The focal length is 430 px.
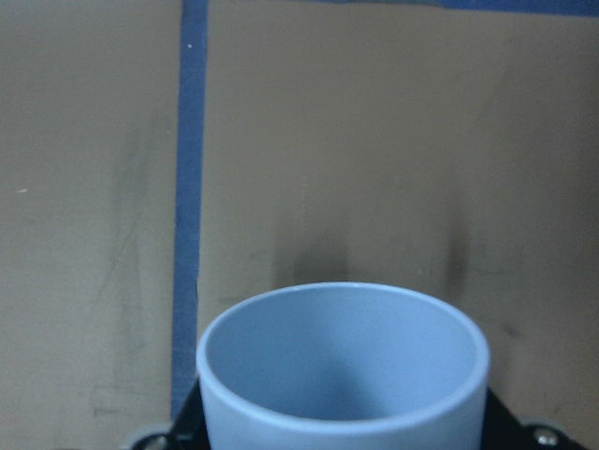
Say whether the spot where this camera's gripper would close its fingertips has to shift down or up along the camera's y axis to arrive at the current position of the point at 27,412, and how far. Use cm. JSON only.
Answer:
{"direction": "down", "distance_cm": 2.0}

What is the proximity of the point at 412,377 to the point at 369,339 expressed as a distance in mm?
19

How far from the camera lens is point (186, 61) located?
165 mm

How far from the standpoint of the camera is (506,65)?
16.1 centimetres

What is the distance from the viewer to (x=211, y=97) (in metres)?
0.166

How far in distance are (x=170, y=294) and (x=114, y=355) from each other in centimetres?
3.5

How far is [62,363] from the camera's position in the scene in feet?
0.586

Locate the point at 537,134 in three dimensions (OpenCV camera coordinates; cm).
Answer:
(8.9, -3.5, 16.3)

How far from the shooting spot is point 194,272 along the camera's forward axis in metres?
0.173

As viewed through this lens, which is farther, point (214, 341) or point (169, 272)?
point (169, 272)

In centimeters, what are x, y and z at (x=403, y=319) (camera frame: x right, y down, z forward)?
(3.6, 3.3, 15.3)

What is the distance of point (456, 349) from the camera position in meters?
0.140

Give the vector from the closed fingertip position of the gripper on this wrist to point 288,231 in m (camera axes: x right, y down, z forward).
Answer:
(-0.017, -0.056, 0.010)

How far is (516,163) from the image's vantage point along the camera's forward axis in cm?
16.4

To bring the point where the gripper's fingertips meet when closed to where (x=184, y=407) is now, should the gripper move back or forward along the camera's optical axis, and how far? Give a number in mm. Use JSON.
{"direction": "back", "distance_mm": 32}

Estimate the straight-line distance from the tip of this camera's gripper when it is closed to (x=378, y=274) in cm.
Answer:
4.4

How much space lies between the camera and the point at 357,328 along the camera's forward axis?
15.5cm

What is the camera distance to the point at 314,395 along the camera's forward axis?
0.519ft

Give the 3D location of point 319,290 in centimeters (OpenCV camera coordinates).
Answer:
(0.7, 2.3, 15.6)

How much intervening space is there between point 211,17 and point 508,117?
0.385ft

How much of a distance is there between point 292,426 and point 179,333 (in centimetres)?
8.7

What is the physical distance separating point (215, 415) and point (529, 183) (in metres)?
0.137

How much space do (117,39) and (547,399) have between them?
0.219m

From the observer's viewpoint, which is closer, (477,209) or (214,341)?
(214,341)

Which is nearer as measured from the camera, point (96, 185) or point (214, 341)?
point (214, 341)
